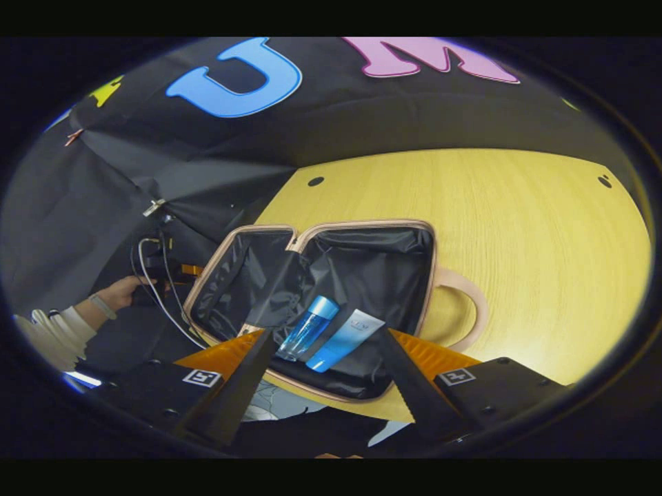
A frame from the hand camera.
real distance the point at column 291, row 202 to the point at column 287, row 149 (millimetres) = 194
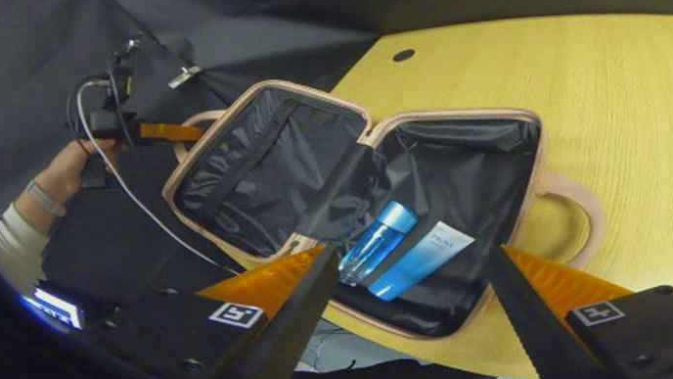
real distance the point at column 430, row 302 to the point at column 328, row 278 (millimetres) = 201
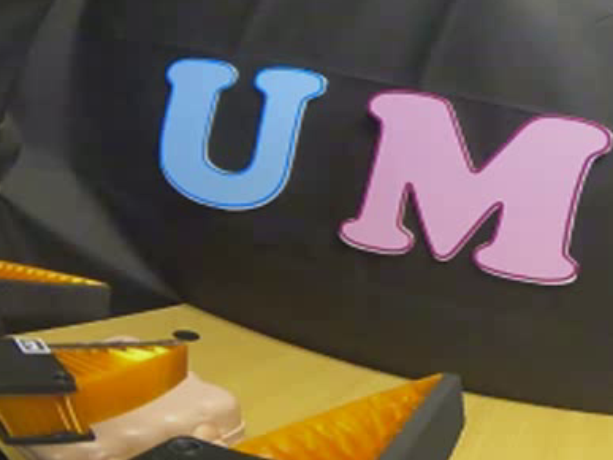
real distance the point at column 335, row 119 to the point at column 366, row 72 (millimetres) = 100
